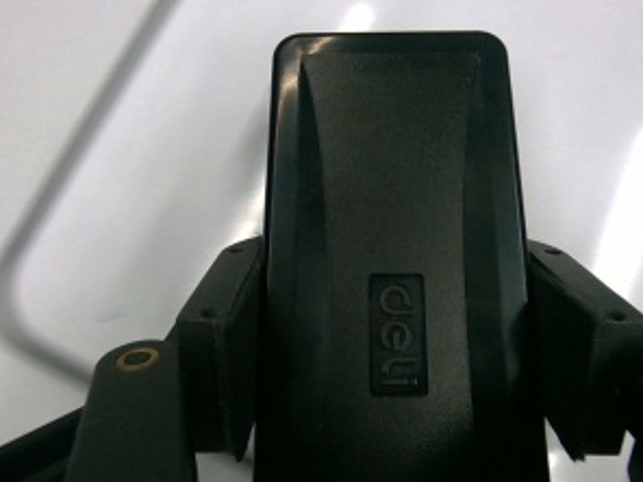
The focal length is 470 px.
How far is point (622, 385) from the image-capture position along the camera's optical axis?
0.062 meters

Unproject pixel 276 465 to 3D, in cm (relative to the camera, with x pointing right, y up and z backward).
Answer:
(-0.7, -3.4, -7.1)

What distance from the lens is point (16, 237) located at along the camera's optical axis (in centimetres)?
13.4

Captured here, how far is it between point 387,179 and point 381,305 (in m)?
0.022

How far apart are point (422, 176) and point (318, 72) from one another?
28 millimetres

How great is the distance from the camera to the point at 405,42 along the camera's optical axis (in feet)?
0.292

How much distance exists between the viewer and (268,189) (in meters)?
0.086

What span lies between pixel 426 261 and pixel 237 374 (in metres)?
0.035

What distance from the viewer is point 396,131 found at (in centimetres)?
8.5

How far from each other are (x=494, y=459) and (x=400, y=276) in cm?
3.1

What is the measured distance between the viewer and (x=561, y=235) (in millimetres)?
115

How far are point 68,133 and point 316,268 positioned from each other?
0.341 feet

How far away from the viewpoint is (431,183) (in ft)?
0.268

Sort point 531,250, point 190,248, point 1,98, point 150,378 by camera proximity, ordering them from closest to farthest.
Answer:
1. point 150,378
2. point 531,250
3. point 190,248
4. point 1,98

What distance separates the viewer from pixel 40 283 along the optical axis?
12.9 cm

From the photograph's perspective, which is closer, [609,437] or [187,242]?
[609,437]

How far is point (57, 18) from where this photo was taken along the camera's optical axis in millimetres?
154

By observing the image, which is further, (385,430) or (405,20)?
(405,20)

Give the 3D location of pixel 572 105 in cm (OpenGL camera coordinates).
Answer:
(6.8, 3.7, -12.3)

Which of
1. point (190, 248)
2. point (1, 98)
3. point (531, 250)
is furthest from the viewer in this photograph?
point (1, 98)

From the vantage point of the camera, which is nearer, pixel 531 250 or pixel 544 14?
pixel 531 250

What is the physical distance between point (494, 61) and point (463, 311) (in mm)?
47

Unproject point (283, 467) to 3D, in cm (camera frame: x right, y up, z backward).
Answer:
(-0.6, -3.4, -7.1)
